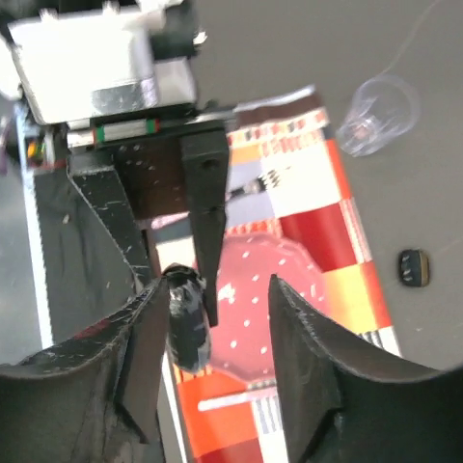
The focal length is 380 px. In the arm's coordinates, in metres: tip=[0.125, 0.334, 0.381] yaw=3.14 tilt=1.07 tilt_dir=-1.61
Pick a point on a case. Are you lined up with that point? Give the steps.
Case: at (188, 313)
Where the gripper would land, going straight down: (210, 293)
Error right in the picture ≈ -0.012 m
Error up in the picture ≈ -0.011 m
Picture right, in the arm's axes = (cos(yaw), sin(yaw)) = (cos(3.14), sin(3.14)) = (-1.000, 0.002)
Picture up, in the arm's axes = (-sin(yaw), cos(yaw)) = (-0.002, -1.000)
Move = error right × picture right + error up × picture up = -0.012 × (-1.000, 0.002) + (-0.011) × (-0.002, -1.000) = (0.012, 0.011) m
New position = tip + move = (0.125, 0.334) + (0.012, 0.011) = (0.137, 0.345) m
Distance to move = √(0.012² + 0.011²) = 0.016 m
Lined up (within 0.02 m)? 0.016 < 0.02, so yes
